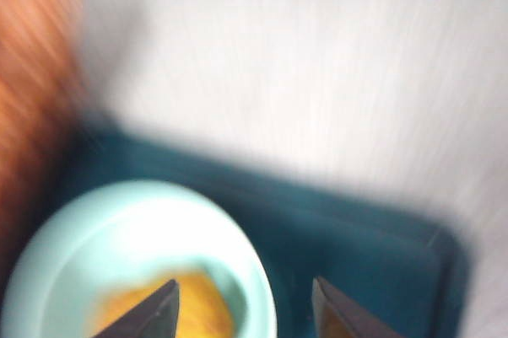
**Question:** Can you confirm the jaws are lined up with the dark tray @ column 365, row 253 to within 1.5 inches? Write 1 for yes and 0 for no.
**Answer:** 0

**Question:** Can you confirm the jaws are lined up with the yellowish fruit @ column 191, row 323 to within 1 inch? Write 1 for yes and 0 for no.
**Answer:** 0

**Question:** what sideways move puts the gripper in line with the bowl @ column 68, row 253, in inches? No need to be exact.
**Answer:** I'd say 4 inches left.

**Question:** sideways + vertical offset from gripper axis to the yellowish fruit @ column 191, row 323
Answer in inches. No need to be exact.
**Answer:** The gripper should go 1 inch left and 2 inches down.

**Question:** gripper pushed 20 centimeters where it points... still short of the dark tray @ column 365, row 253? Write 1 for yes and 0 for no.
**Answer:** 0

